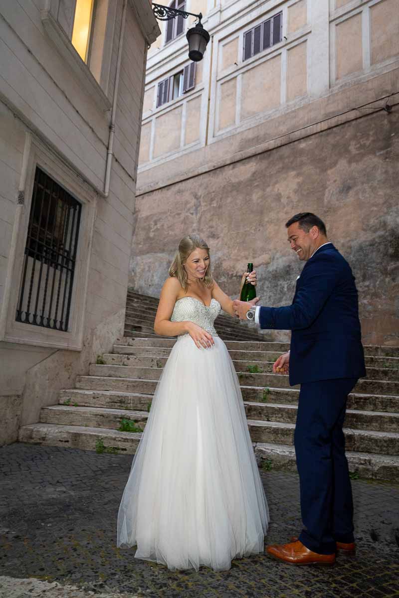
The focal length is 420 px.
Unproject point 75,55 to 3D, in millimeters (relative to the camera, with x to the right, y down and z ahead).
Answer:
(-1687, -3309, 5688)

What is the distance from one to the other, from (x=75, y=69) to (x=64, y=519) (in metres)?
5.59

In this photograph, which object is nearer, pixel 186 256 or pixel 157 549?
pixel 157 549

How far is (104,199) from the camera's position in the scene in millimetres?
6922

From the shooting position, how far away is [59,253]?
5.96 metres

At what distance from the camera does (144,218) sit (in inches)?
611

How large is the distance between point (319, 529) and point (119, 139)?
6.86 metres

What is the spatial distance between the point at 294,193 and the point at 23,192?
28.9ft

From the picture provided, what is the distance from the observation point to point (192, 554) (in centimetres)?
226

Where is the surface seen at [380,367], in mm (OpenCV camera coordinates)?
(2628, 987, 6082)

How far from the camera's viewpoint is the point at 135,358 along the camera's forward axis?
6.64 metres

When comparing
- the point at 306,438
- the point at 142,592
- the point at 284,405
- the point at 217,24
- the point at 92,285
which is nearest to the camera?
the point at 142,592

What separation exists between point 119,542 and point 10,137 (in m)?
4.26

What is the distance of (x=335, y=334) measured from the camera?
8.13ft

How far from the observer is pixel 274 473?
4.18m

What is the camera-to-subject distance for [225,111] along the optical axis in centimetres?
1434

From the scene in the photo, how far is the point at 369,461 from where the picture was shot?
4078mm

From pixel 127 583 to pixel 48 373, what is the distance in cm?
390

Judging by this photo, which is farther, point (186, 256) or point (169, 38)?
point (169, 38)

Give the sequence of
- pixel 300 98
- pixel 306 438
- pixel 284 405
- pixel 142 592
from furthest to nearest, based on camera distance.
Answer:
1. pixel 300 98
2. pixel 284 405
3. pixel 306 438
4. pixel 142 592

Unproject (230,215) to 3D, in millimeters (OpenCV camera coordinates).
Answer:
(973, -2666, 13312)

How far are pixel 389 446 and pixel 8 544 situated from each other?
358 cm
